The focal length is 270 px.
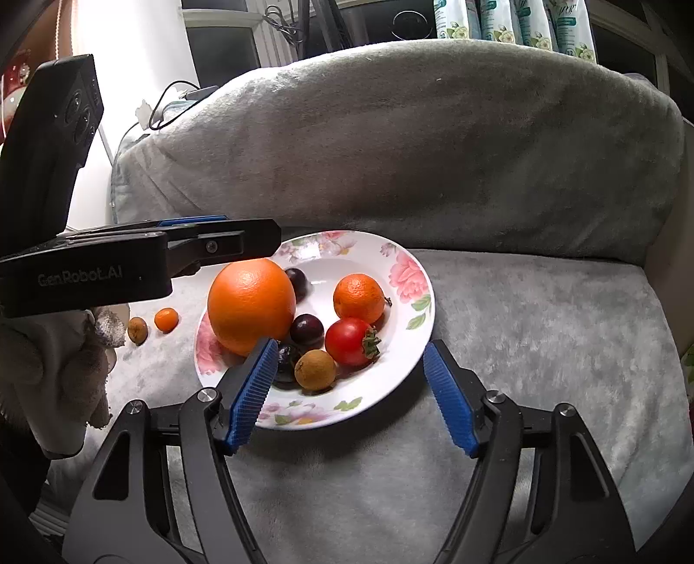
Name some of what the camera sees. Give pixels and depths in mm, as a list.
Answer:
- grey blanket (542, 347): 144 mm
- tomato (349, 342): 153 mm
- kumquat (166, 320): 226 mm

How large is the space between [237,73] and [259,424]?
1074 mm

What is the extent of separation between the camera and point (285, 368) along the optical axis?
15.7 centimetres

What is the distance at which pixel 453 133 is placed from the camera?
6.87 inches

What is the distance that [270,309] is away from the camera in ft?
0.532

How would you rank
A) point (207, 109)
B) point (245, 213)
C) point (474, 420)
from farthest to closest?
point (245, 213) > point (207, 109) > point (474, 420)

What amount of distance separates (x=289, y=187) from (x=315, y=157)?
4.3 centimetres

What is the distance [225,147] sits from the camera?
0.233 metres

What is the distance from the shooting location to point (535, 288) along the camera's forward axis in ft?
0.599

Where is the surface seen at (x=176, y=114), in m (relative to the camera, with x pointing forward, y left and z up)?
(0.252, 0.228, 0.211)

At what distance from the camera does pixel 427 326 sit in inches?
5.86

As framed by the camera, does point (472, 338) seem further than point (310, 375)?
Yes

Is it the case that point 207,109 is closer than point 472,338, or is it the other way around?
point 472,338

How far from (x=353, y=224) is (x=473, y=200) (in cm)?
11.6

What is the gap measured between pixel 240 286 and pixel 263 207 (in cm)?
14.1

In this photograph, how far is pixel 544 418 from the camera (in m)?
0.061

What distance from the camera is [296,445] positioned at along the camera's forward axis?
13.3 centimetres

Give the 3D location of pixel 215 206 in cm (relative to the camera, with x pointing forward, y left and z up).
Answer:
(29.9, 16.8, 8.5)
